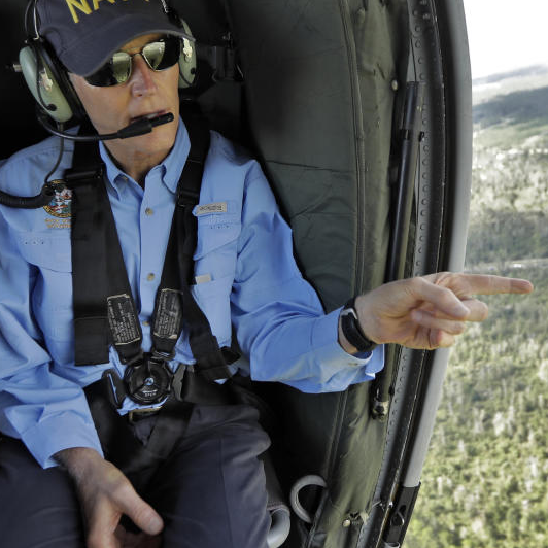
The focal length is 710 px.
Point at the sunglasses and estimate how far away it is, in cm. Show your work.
Pixel: (126, 62)
Opposite edges: (87, 81), (181, 44)
Apparent span = √((181 - 87)² + (81 - 44)²) = 101 px
Actual span ≈ 12.9 cm
Depth = focal length × actual span / apparent span = 710 × 12.9 / 101 = 90.7 cm
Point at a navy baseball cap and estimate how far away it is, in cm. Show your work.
Pixel: (99, 14)
Opposite edges: (35, 25), (165, 4)
Apparent span = √((165 - 35)² + (25 - 4)²) = 132 px
Actual span ≈ 16.4 cm
Depth = focal length × actual span / apparent span = 710 × 16.4 / 132 = 88.2 cm
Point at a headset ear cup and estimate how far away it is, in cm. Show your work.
Pixel: (44, 83)
Opposite edges: (24, 46), (66, 121)
Apparent span = √((66 - 24)² + (121 - 46)²) = 86 px
Actual span ≈ 11.1 cm
Depth = focal length × actual span / apparent span = 710 × 11.1 / 86 = 91.6 cm
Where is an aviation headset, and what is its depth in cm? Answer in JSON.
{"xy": [44, 55], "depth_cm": 91.3}
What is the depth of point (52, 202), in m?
0.99
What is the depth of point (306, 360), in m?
0.95
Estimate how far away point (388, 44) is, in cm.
100.9
